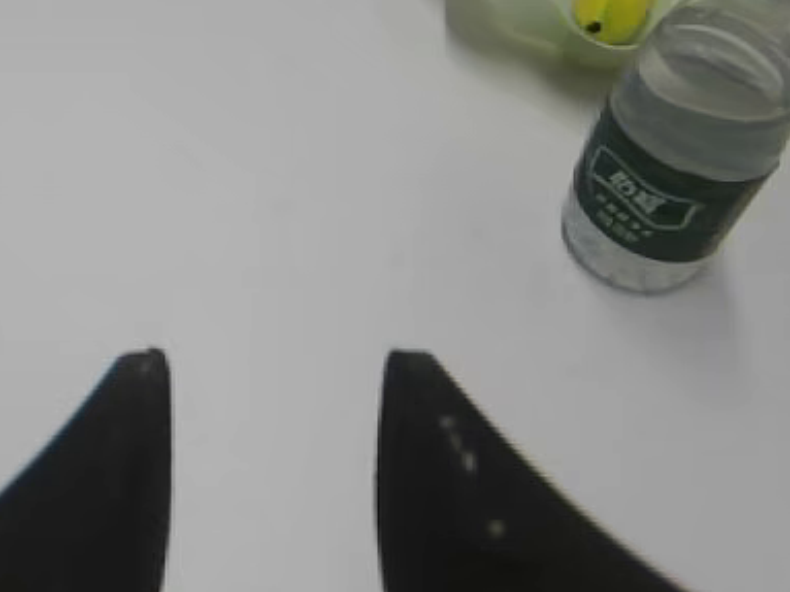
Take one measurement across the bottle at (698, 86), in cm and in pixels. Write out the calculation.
Real size: about 6.0 cm
Edge pixels: (642, 49), (784, 144)
Size in pixels = sqrt((784 - 642)^2 + (144 - 49)^2) = 171 px
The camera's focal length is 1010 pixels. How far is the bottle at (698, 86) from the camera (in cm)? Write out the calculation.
Distance = focal length * real size / size in pixels = 1010 * 6.0 / 171 = 35.4 cm
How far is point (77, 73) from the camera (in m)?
0.509
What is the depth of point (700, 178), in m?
0.379
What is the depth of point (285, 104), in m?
0.502
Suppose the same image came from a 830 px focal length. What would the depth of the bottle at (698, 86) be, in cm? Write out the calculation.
Distance = focal length * real size / size in pixels = 830 * 6.0 / 171 = 29.1 cm
